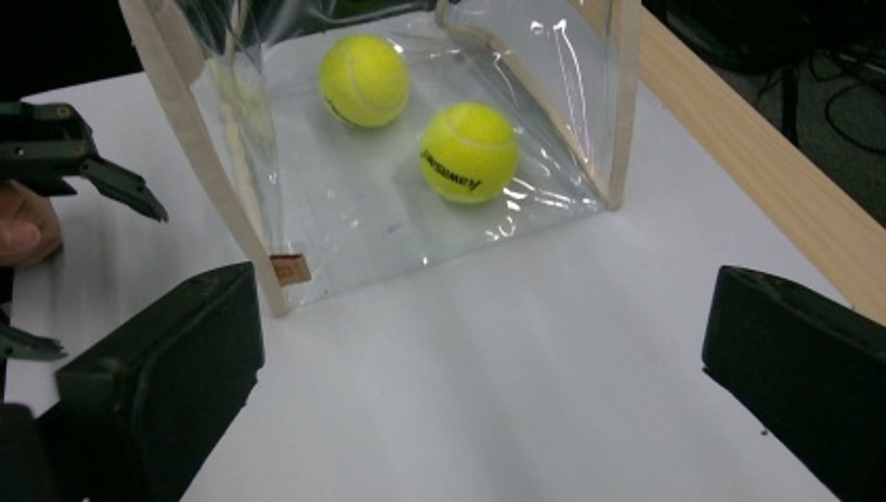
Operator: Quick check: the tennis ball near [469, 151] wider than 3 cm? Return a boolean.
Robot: true
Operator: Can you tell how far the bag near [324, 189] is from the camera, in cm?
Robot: 33.3 cm
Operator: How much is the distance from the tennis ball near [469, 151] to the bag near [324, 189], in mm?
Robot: 117 mm
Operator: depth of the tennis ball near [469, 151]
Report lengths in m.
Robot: 0.277 m
